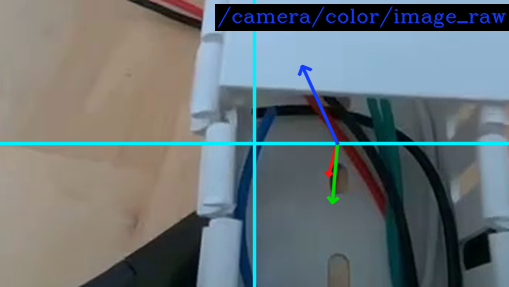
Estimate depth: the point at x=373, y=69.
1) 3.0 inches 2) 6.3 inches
1
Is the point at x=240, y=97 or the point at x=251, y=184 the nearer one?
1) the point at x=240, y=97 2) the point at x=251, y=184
1
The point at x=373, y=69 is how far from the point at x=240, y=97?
0.9 inches
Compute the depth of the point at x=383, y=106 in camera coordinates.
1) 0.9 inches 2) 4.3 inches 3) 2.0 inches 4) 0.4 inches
2
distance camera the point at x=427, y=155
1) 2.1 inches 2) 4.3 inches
2
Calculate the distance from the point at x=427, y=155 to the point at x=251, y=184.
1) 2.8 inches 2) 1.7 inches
2
